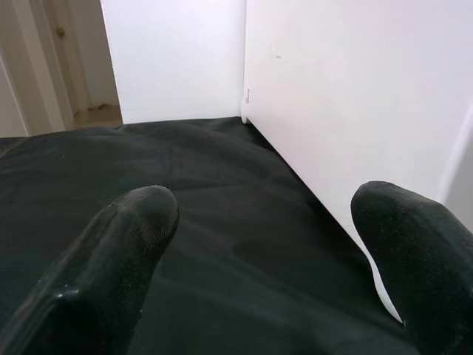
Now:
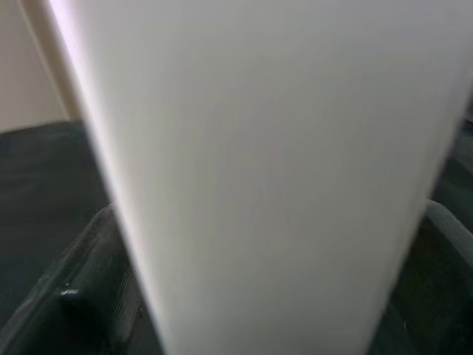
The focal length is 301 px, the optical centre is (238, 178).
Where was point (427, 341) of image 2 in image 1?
on the gripper
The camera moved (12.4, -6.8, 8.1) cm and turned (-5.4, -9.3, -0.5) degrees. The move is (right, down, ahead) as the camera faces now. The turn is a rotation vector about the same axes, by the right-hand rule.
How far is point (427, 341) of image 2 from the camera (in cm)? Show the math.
Same point in image 1: it moves with the camera, so can't triangulate
Depth ~ 6.5 cm
